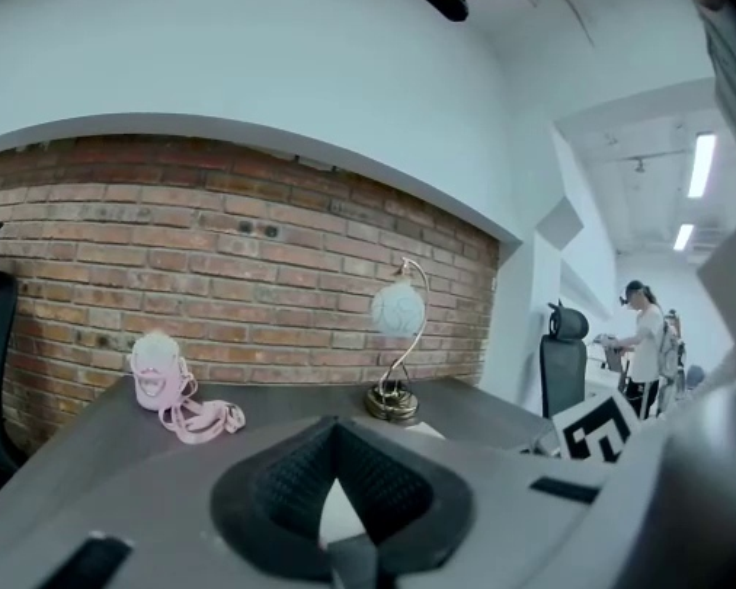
Q1. how much farther is point 524,179 compared to point 405,405
Report lengths in centimeters.
A1. roughly 39.0cm

Q2. Give me the range from the camera to point 162,448. Report lengths in centimeters.
A2. roughly 21.4cm

Q3. What's the depth of point 157,303 in this frame in centimeters?
A3. roughly 41.4cm

Q4. At what distance from the camera does point 502,313 appear in centimeters?
A4. roughly 102.0cm

Q5. Taking 80cm as the threshold, is point 413,150 beyond it from the camera?
A5. no

Q6. If you stretched a string from point 162,448 straight to point 339,195, how long would it be in centimeters?
A6. roughly 75.4cm

Q7. In this image, is point 339,195 over 100cm away from the camera?
A7. no

